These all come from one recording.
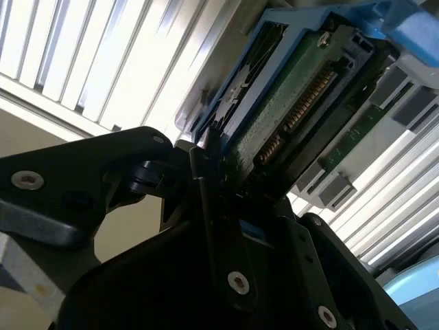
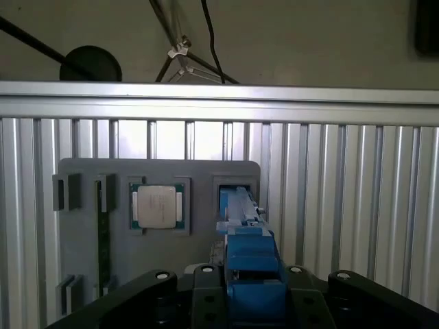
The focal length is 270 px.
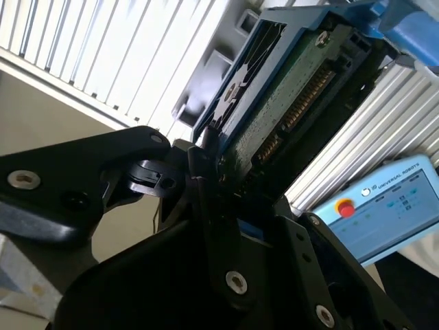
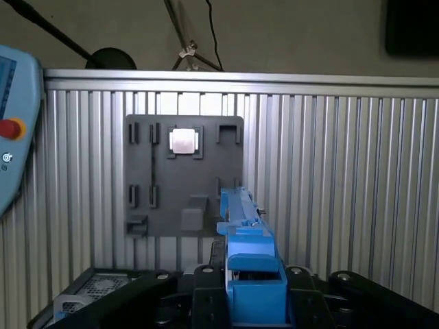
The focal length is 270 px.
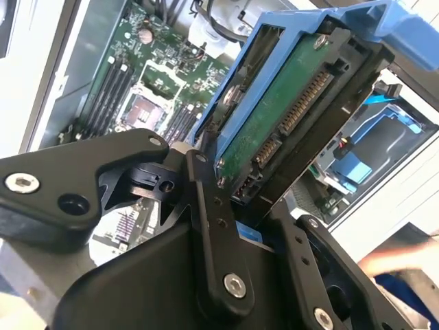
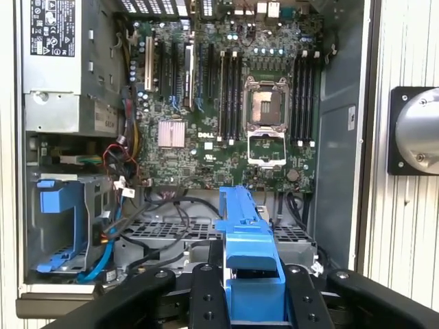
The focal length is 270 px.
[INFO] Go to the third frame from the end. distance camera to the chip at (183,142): 0.464 meters
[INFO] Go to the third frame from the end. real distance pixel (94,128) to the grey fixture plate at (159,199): 0.170 meters
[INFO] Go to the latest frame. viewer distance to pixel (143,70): 0.461 meters
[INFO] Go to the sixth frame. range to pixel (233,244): 0.107 meters
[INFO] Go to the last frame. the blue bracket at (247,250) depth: 0.104 meters
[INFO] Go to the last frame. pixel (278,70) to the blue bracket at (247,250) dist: 0.425 meters
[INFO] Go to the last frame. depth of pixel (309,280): 0.100 meters
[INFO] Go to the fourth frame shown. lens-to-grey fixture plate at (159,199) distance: 0.476 meters
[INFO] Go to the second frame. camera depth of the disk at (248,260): 0.109 meters
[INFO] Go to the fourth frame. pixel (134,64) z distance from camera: 1.246 meters
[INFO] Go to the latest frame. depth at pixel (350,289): 0.101 meters
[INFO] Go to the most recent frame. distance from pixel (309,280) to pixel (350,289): 0.016 meters
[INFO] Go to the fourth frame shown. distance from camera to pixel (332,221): 0.492 meters
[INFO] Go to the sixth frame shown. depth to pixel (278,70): 0.467 meters
